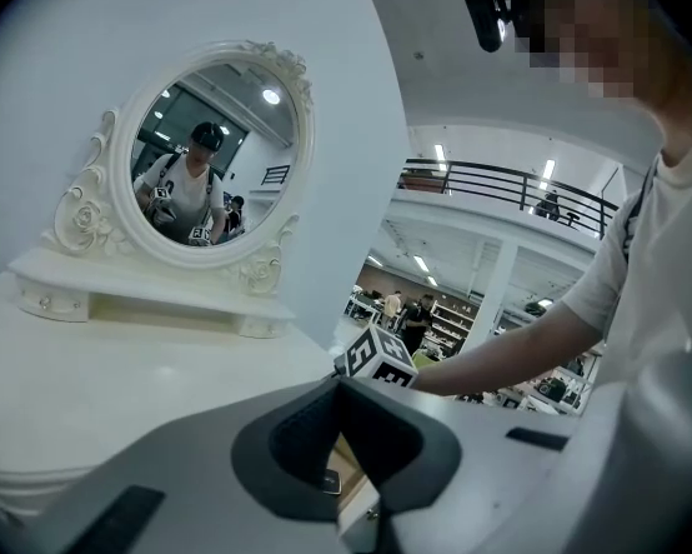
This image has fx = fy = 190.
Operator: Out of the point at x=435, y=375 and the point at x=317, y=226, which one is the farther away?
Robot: the point at x=317, y=226
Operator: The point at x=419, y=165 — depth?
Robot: 340 cm
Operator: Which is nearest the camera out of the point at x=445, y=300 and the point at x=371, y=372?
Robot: the point at x=371, y=372
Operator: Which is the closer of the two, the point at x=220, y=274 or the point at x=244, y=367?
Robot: the point at x=244, y=367
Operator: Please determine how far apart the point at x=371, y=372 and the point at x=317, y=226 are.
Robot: 65 cm
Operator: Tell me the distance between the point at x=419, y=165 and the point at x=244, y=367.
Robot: 425 cm
